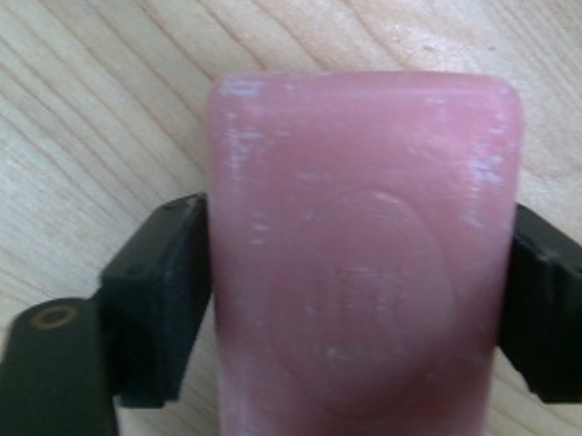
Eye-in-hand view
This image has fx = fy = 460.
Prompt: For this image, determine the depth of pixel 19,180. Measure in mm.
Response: 100

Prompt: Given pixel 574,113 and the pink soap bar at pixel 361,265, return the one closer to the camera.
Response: pink soap bar at pixel 361,265

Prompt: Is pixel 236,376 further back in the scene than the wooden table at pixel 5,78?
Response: No.

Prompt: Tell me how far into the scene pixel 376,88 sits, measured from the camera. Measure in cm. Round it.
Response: 6

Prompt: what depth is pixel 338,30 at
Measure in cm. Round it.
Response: 9

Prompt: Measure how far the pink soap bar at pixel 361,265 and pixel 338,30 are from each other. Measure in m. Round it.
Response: 0.05

